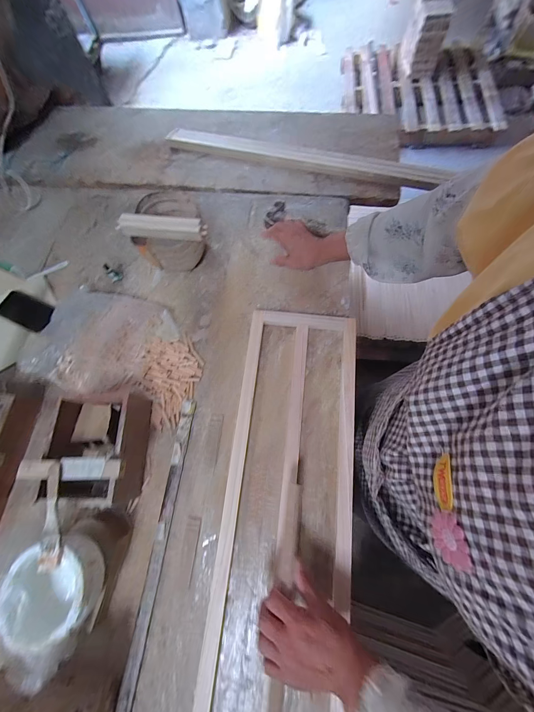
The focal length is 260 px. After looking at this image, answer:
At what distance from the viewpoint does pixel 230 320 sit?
2.014 feet

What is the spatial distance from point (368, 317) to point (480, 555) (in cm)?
105.9

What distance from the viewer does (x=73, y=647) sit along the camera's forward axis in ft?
1.233

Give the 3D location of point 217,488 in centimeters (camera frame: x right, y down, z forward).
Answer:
(-9.3, 24.8, 49.5)

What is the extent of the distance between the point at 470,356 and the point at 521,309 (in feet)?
0.147

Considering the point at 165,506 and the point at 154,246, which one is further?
the point at 154,246

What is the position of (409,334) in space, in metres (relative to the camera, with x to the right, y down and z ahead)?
(0.640, -0.095, 1.192)

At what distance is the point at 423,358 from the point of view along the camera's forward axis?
28.1cm

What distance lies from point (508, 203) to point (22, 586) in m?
0.766

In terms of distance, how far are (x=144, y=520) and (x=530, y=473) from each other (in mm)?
552

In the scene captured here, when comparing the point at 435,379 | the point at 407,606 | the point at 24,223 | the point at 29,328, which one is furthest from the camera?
the point at 407,606

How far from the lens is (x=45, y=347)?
575 millimetres

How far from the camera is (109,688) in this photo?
1.311ft

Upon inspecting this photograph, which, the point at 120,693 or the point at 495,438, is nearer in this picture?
the point at 495,438

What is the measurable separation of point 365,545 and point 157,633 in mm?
993

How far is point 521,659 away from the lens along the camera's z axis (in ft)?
0.528

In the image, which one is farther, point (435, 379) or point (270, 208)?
point (270, 208)

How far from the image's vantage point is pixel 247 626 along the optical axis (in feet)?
1.394

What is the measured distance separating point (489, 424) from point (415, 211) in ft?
1.078

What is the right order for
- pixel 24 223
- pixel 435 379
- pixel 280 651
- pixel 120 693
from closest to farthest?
pixel 435 379, pixel 280 651, pixel 120 693, pixel 24 223

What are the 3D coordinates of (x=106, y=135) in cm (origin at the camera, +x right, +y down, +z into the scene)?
(-50.7, -69.7, 83.8)

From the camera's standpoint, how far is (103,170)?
0.775 metres

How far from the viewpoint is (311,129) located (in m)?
0.812
